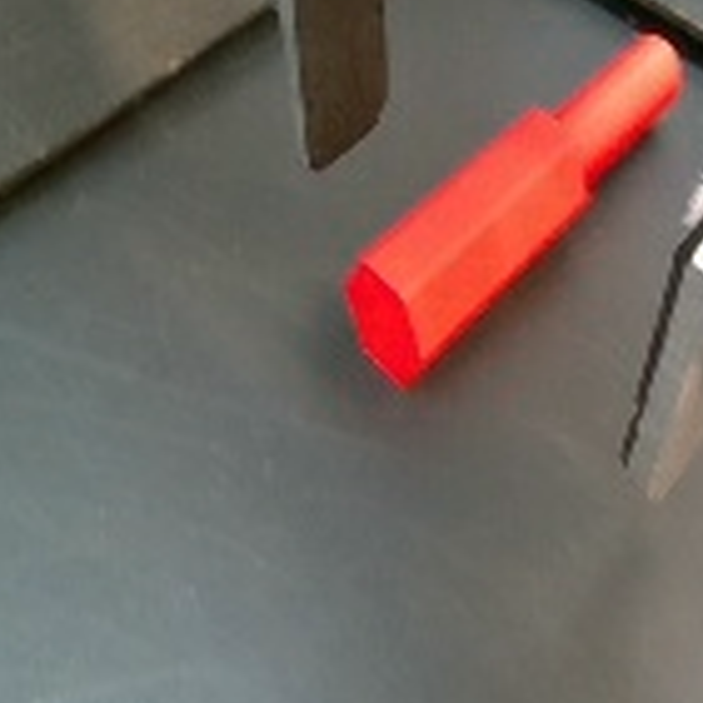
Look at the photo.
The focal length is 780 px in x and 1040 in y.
Who is nearer to the camera, the point at 27,246 or the point at 152,526? Format: JSON
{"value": "point at 152,526"}

Give me the depth of the point at 17,281. Answer in cm. Format: JSON
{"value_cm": 18.1}

Camera-wise, the point at 12,560 or the point at 112,321, which is closer? Format: JSON
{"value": "point at 12,560"}

Which of these two is further from the camera: the point at 276,256, the point at 516,62? Format: JSON
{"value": "point at 516,62"}

How much distance lies between the point at 27,246 and the point at 152,526, point to point? Answer in cm. Format: JSON
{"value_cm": 6.9}

